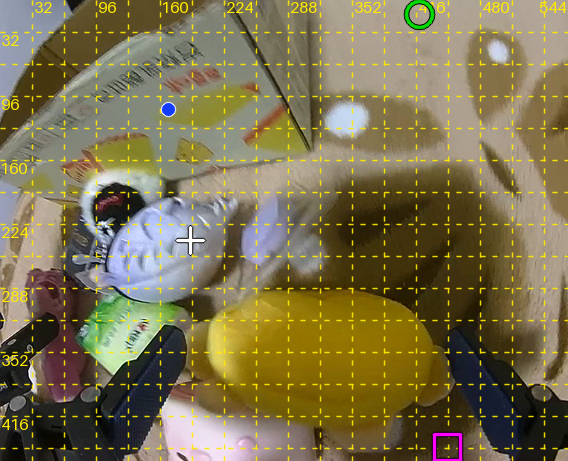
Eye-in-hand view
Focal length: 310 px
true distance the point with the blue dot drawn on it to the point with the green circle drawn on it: 21 cm.
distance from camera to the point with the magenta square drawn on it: 11 cm.
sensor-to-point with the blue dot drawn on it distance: 13 cm.
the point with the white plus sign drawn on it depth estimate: 13 cm.
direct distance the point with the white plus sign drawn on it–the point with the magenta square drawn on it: 16 cm.
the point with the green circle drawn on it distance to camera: 18 cm.
